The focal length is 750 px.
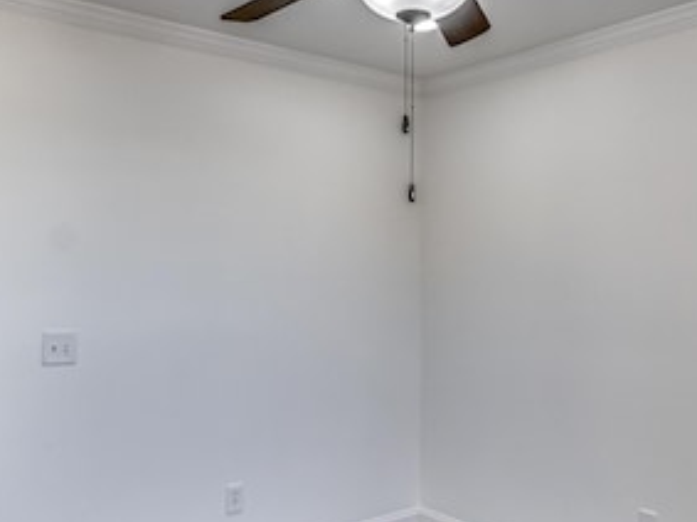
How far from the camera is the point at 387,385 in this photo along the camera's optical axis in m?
3.90

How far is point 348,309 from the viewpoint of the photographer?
3733 mm

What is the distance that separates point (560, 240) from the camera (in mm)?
3399

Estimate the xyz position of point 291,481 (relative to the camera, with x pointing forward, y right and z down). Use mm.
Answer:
(3494, -277, 1059)

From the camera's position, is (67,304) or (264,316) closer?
(67,304)

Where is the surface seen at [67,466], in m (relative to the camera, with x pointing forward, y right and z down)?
(2.79, -1.10, 0.80)

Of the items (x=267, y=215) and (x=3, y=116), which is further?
(x=267, y=215)

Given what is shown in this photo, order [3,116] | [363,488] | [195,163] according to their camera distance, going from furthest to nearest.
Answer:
1. [363,488]
2. [195,163]
3. [3,116]

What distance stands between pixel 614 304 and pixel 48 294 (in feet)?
7.52

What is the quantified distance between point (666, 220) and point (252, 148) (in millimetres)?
1753

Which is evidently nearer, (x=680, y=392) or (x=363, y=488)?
(x=680, y=392)

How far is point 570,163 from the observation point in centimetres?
339

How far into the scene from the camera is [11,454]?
2.65 m

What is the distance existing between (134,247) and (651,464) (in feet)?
7.44

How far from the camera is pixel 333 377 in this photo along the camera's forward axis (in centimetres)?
367

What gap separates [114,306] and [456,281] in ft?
5.73

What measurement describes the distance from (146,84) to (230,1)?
19.7 inches

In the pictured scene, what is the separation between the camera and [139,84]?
3034 mm

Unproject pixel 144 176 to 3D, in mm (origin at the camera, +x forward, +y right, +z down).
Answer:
(3032, -843, -344)

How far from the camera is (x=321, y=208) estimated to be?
11.9ft

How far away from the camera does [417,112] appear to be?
4.04 meters

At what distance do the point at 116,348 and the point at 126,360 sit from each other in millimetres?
68

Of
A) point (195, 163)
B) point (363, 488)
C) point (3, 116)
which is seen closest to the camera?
point (3, 116)
